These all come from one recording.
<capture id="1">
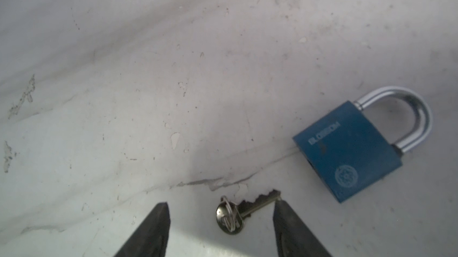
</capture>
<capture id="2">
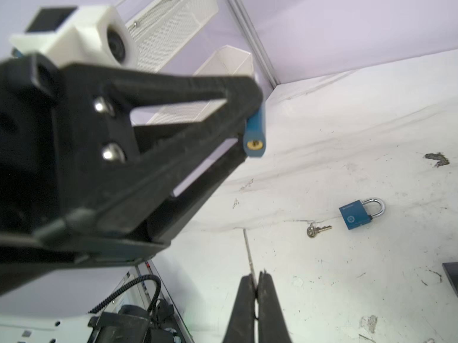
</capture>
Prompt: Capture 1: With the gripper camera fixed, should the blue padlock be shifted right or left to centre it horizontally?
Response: left

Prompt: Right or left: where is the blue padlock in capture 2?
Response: right

